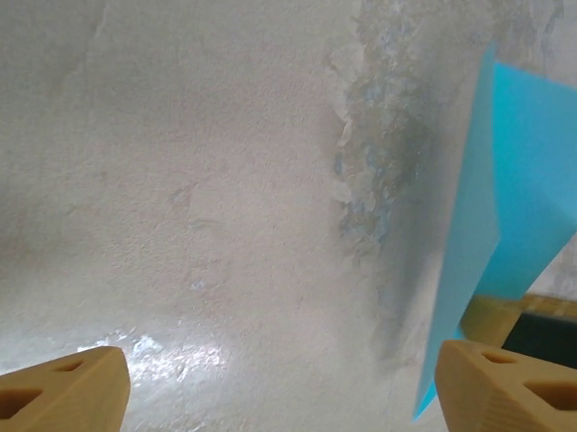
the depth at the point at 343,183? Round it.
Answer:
19 centimetres
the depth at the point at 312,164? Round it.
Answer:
18 centimetres
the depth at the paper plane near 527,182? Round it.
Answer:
21 centimetres
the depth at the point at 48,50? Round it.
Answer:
10 centimetres
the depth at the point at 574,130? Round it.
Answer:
20 centimetres
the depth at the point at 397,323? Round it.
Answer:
25 centimetres
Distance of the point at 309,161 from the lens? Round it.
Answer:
18 centimetres
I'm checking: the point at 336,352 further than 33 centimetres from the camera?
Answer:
No
